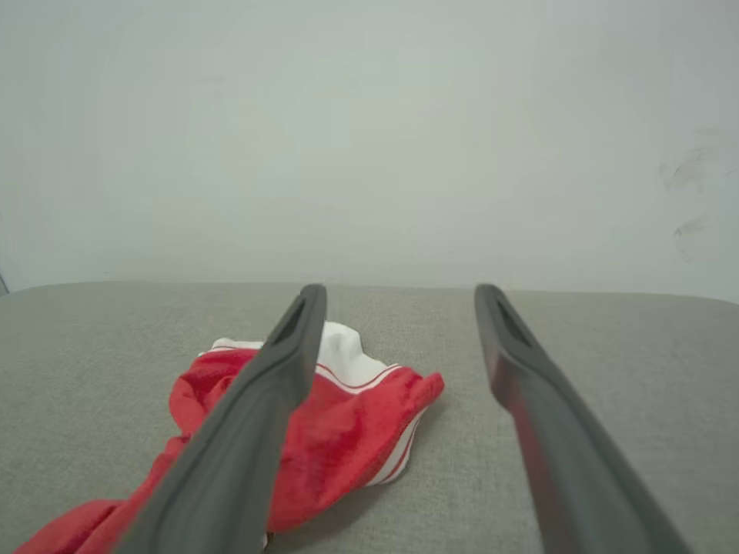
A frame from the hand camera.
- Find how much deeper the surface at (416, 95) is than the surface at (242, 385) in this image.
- About 0.489 metres.
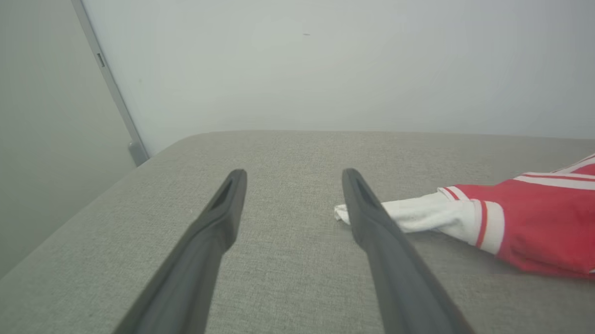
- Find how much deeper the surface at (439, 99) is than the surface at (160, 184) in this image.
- About 0.200 metres.
